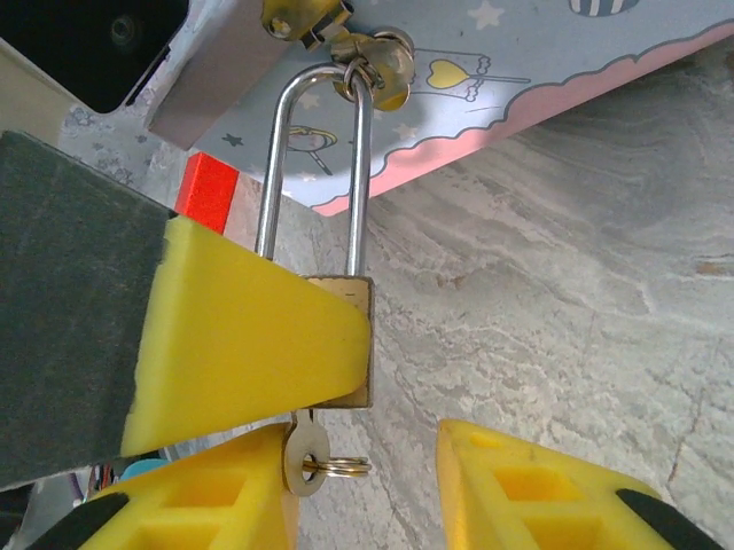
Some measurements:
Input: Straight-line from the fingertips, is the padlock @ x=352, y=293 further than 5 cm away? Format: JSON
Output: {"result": false}
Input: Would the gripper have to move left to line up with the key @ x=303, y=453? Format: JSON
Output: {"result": true}
